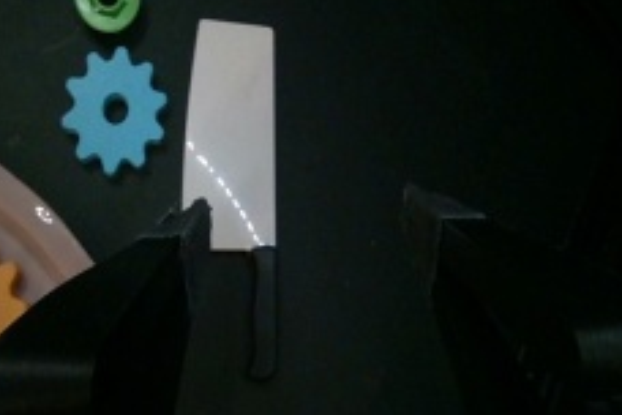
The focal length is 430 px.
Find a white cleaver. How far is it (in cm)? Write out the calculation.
Pixel: (235, 137)
Edges: (184, 199), (274, 199)
Size in the image = 274 - 184 = 90 px
Real size ~ 5.3 cm
Distance = focal length * real size / size in the image = 430 * 5.3 / 90 = 25.3 cm
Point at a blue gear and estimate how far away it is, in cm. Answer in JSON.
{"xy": [113, 110], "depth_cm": 24.5}
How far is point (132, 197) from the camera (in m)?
0.242
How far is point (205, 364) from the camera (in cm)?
23.8
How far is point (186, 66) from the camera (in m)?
0.262
